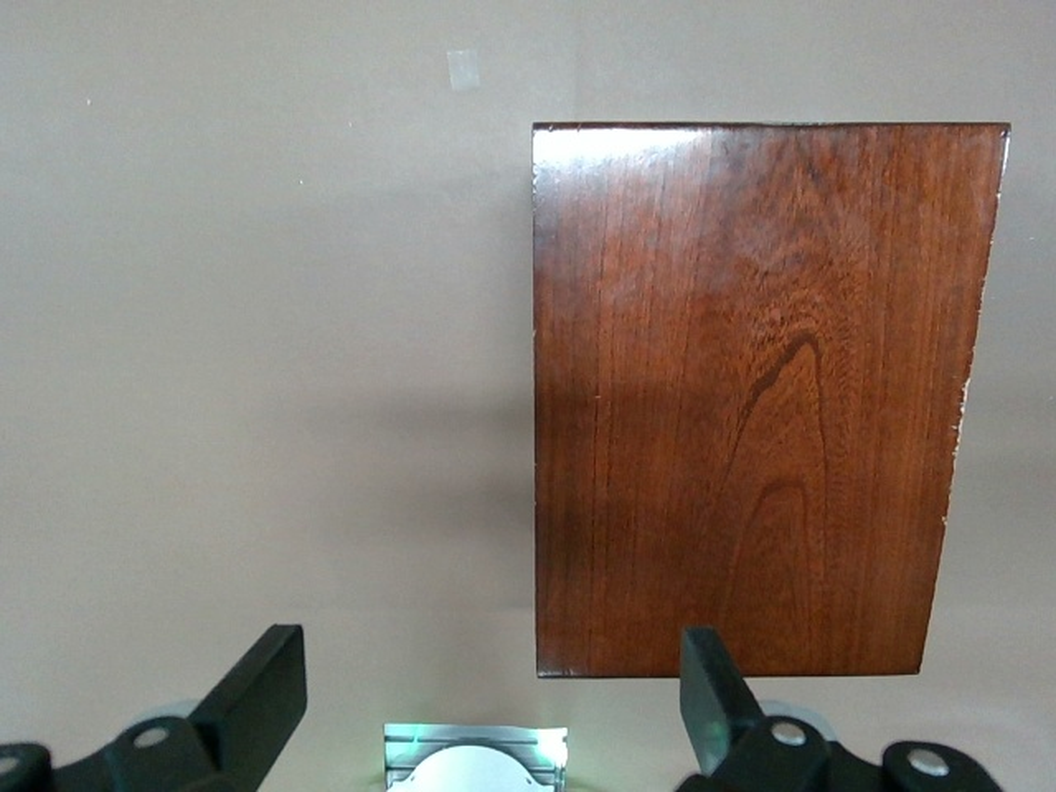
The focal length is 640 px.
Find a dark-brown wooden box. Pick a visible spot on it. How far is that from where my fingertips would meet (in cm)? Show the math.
Where the fingertips would meet: at (493, 644), depth ≈ 16.4 cm
Dark-brown wooden box: at (761, 292), depth ≈ 36.1 cm
Ahead = object depth − fingertip depth = 36.1 − 16.4 = 19.7 cm
Right of the fingertips ≈ 13.9 cm
Down from the fingertips ≈ -12.5 cm
Total distance = √(ahead² + right² + down²) = √(19.7² + 13.9² + (-12.5)²) = 27.2 cm
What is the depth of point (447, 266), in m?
0.565
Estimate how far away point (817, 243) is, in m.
0.354
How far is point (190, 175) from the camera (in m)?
0.547
